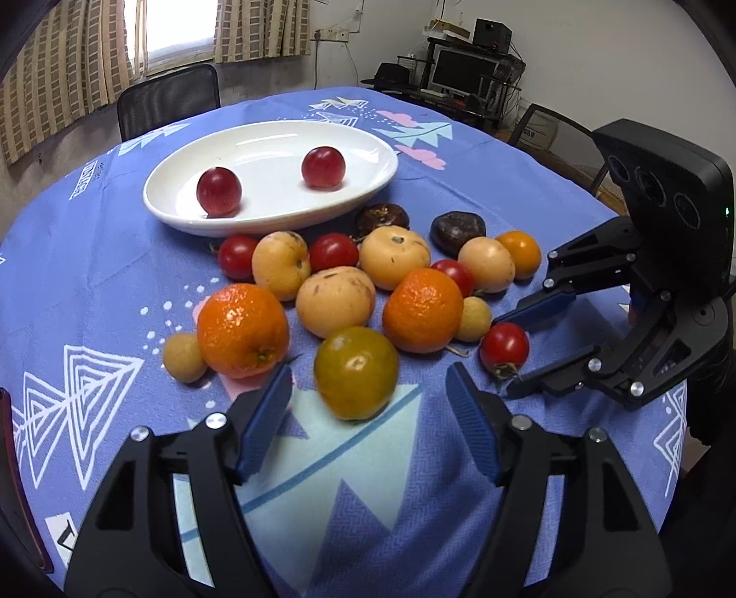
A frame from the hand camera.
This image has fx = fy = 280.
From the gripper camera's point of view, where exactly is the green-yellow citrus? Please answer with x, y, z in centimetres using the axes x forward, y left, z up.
11.0, 0.5, -3.3
